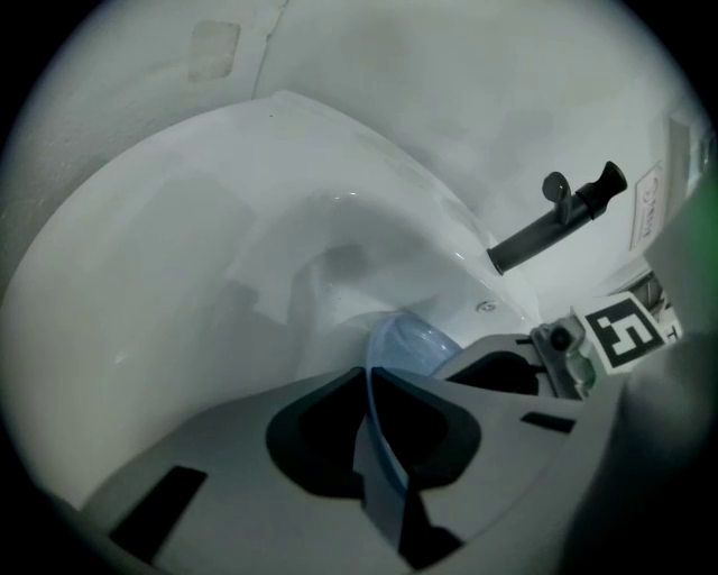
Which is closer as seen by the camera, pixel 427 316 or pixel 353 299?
pixel 353 299

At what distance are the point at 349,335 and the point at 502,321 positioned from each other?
0.261 metres

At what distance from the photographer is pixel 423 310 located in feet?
0.700

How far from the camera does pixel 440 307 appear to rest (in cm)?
21.1

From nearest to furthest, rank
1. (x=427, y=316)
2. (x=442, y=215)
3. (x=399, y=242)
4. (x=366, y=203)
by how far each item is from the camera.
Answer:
(x=366, y=203) → (x=399, y=242) → (x=442, y=215) → (x=427, y=316)

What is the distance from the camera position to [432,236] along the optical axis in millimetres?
151

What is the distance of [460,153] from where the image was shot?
0.167 m

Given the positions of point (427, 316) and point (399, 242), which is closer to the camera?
point (399, 242)

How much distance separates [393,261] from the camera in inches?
6.39

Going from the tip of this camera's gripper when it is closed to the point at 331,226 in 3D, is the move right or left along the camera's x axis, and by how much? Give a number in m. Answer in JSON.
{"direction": "left", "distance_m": 0.030}

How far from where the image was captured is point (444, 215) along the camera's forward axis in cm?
17.5

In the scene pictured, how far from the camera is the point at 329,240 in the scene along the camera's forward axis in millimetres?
135

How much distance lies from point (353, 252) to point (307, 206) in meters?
0.058

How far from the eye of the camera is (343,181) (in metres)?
0.115

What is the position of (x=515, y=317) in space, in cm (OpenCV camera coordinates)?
(26.8, 5.2, 23.0)

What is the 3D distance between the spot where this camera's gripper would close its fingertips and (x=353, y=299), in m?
0.088

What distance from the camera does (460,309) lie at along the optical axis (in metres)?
0.214

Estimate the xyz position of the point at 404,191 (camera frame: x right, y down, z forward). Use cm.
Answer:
(4.3, -9.3, 14.9)

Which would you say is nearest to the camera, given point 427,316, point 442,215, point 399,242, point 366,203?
point 366,203

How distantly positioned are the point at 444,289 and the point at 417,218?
0.091m

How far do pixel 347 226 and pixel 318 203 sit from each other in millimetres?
30

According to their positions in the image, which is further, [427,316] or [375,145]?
[427,316]

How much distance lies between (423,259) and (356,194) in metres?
0.090

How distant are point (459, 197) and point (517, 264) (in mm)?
131

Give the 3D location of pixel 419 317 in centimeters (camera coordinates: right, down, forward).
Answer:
(7.8, 4.0, 21.7)

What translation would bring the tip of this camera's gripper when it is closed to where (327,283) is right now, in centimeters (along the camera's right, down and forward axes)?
(-4.1, -5.7, 5.6)
